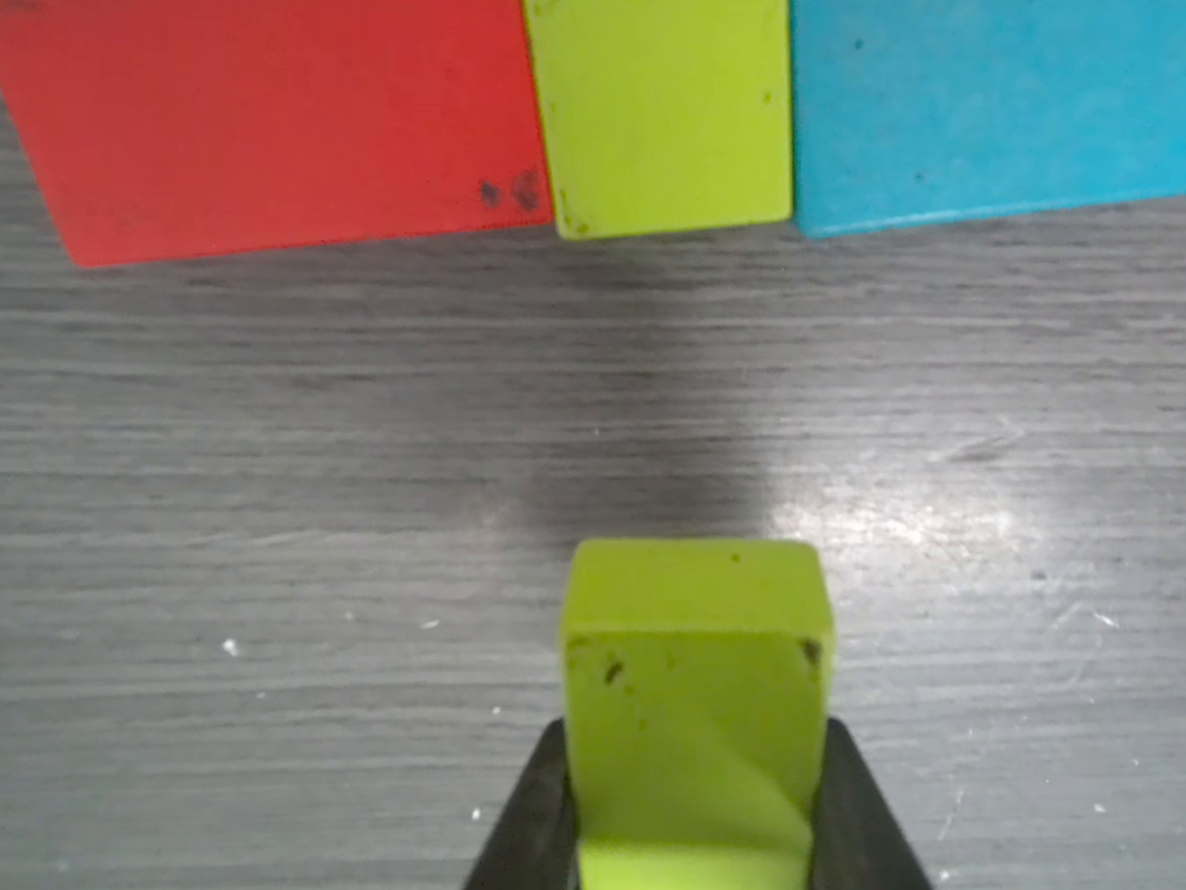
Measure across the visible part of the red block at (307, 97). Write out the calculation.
Actual span ≈ 6.0 cm
Edges: (16, 127), (529, 75)
Apparent span = sqrt((529 - 16)^2 + (127 - 75)^2) = 516 px
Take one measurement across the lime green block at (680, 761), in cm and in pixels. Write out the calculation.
Actual span ≈ 2.9 cm
Edges: (569, 761), (820, 761)
Apparent span = 820 - 569 = 251 px
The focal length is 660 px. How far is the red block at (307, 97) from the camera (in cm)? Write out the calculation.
Distance from the camera = focal length * actual span / apparent span = 660 * 6.0 / 516 = 7.7 cm
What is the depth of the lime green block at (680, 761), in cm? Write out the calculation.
Distance from the camera = focal length * actual span / apparent span = 660 * 2.9 / 251 = 7.6 cm
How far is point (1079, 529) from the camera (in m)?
0.116
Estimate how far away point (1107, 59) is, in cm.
7.9
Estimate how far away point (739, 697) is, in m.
0.073
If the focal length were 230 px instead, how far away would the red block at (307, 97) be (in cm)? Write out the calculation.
Distance from the camera = focal length * actual span / apparent span = 230 * 6.0 / 516 = 2.7 cm
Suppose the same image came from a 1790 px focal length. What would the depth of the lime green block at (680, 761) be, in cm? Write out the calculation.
Distance from the camera = focal length * actual span / apparent span = 1790 * 2.9 / 251 = 20.7 cm
